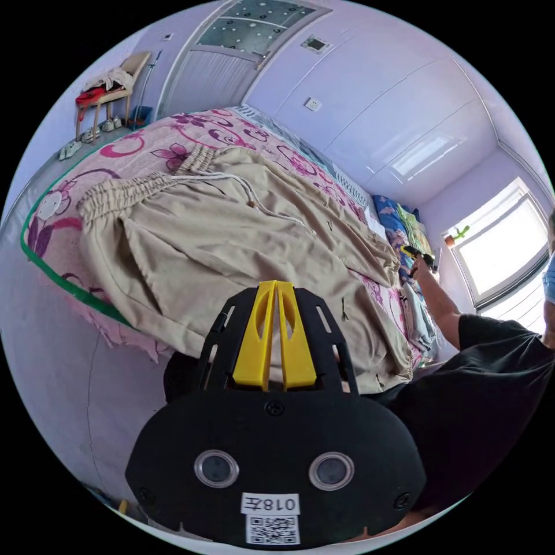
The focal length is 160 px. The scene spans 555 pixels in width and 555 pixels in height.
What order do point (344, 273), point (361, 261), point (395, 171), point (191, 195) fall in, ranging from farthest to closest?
point (395, 171) → point (361, 261) → point (344, 273) → point (191, 195)

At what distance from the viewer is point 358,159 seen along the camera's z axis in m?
1.394

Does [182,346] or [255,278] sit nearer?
[182,346]

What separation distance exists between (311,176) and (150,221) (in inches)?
34.32

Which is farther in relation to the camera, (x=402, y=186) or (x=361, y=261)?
(x=402, y=186)

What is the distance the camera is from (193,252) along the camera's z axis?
0.797 ft

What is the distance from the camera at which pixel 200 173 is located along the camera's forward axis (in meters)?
0.289

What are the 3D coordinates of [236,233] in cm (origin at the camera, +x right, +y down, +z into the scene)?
(-8.5, -9.5, 30.5)

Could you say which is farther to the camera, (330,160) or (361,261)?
(330,160)

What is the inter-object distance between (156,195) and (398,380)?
1.014m

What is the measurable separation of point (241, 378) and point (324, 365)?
3.7cm

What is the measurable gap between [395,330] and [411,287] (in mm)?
598

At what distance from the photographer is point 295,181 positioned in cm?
60.3

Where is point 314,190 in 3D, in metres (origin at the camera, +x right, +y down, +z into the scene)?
(0.155, -0.407, 0.645)

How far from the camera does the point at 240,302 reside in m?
0.100

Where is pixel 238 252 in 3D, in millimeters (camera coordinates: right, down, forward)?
(-79, -58, 306)

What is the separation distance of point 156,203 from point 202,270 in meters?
0.142

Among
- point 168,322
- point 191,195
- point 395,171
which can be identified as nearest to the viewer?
point 168,322

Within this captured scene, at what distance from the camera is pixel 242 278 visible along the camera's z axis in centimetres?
29.6

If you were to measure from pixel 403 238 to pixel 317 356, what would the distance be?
5.329 feet

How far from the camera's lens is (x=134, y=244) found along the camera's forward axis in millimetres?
177

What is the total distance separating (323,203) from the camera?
0.667 meters

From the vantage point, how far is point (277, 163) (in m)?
0.632
